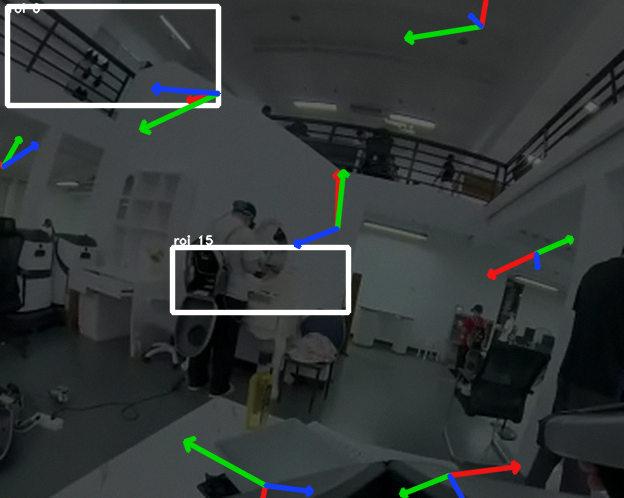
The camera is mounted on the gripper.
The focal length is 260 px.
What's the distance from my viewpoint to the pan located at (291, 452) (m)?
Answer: 0.3
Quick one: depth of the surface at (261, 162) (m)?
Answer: 3.0
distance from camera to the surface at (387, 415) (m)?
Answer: 2.0
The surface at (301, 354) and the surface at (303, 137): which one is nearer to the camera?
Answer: surface at (301, 354)
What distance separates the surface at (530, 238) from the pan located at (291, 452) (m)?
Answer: 4.7
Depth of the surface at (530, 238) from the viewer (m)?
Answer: 3.4
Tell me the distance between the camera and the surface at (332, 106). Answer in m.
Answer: 7.3
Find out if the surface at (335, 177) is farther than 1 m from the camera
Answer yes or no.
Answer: Yes
